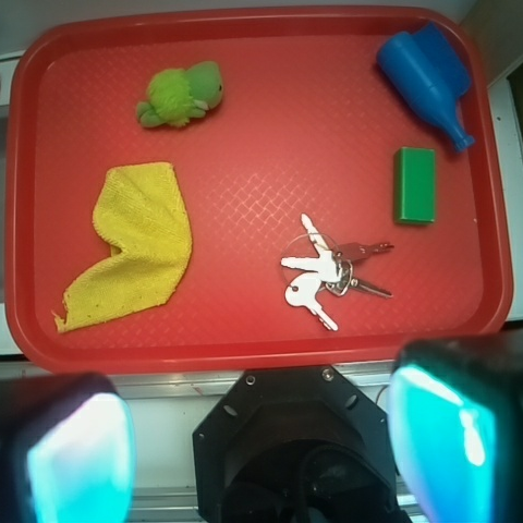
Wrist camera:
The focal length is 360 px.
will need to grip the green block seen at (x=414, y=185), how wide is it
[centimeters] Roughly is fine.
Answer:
3 cm.
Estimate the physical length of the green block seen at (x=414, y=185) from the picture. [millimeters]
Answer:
64 mm.
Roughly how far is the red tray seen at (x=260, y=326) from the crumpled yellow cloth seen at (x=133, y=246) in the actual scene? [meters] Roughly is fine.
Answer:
0.12 m.
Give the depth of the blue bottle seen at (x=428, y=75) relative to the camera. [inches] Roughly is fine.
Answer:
11 in.
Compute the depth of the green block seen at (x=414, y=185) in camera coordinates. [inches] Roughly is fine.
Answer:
11 in.
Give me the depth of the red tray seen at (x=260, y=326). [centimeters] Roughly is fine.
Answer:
29 cm.
